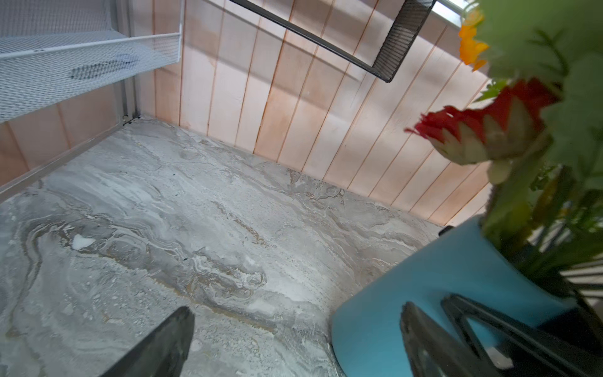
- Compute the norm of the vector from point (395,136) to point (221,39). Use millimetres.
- 436 mm
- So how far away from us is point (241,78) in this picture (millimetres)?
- 458 mm
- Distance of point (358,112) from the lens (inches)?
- 19.4 in
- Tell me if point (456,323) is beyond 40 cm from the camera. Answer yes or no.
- no
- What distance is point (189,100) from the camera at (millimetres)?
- 484 mm
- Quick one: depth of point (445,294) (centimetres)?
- 16.7 cm
